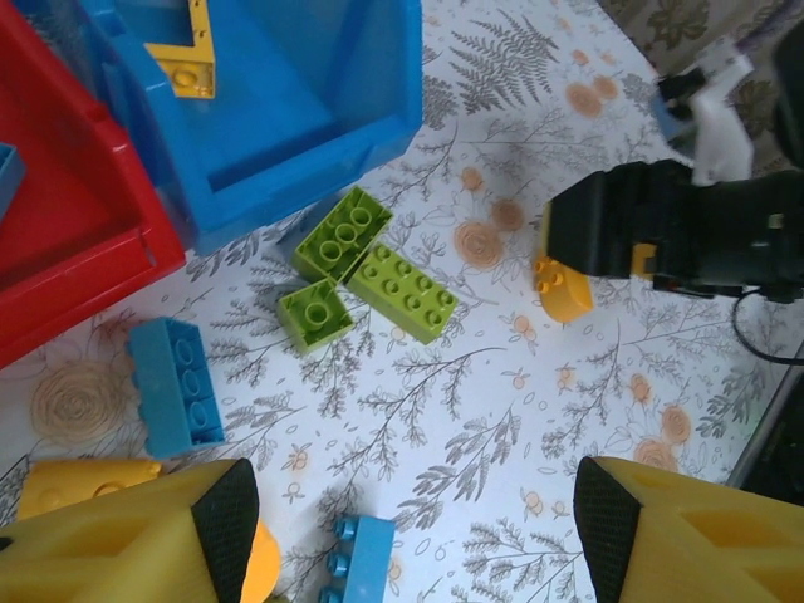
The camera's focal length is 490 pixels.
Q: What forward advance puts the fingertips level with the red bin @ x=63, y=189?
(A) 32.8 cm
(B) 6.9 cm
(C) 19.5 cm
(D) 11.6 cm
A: (C) 19.5 cm
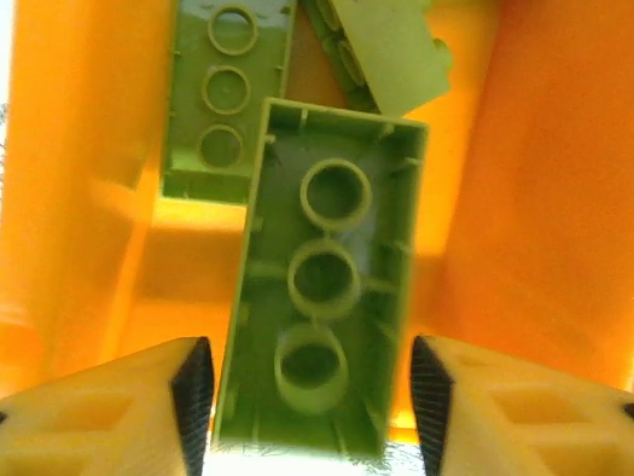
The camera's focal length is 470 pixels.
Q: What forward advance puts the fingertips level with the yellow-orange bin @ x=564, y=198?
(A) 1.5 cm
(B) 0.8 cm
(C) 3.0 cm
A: (C) 3.0 cm
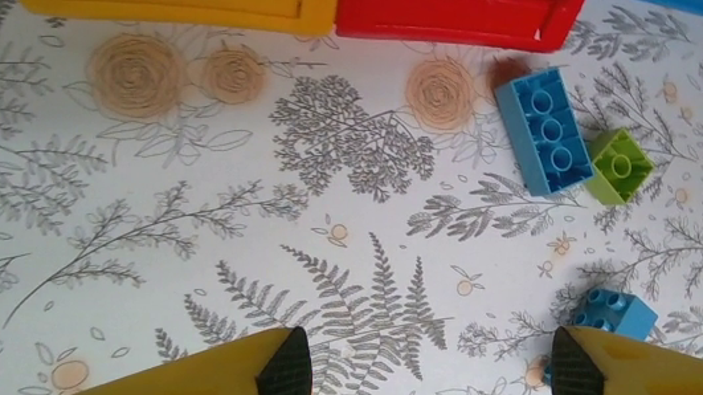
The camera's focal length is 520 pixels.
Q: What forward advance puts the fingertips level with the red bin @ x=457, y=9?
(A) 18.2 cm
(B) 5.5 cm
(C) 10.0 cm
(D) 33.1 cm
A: (A) 18.2 cm
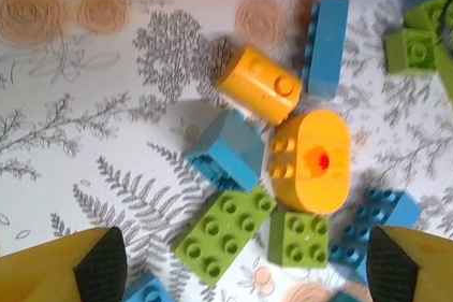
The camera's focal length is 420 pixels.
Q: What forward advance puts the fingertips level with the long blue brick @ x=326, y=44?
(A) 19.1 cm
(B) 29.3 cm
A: (A) 19.1 cm
